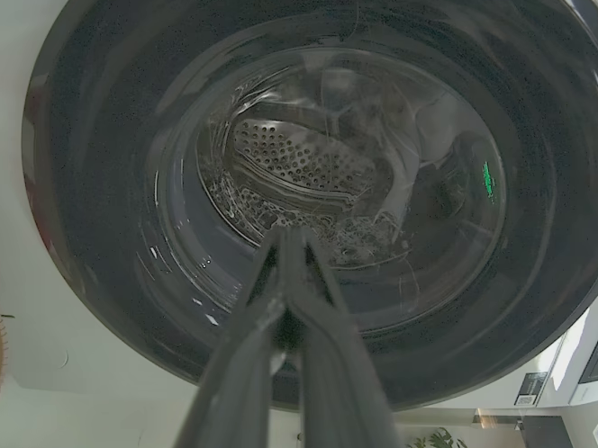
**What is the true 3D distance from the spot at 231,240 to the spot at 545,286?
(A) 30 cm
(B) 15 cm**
(A)

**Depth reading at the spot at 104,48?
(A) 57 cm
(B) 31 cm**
(B)

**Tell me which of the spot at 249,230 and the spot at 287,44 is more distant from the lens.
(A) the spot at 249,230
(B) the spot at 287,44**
(A)

